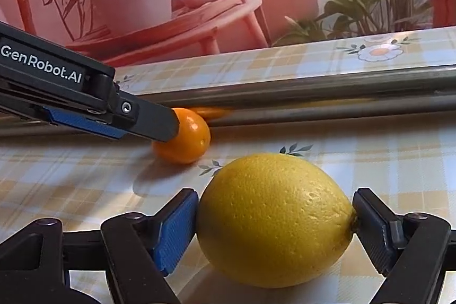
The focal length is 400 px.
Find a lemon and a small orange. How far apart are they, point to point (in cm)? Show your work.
Lemon: at (274, 220), depth ≈ 12.0 cm
Small orange: at (189, 144), depth ≈ 24.0 cm
Gap across the image ≈ 5.4 cm
Depth gap = 24.0 - 12.0 = 12.0 cm
Distance = √(gap across the image² + depth gap²) = √(5.4² + 12.0²) = 13.2 cm
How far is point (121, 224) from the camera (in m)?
0.09
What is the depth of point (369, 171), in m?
0.21
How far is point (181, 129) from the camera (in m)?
0.24
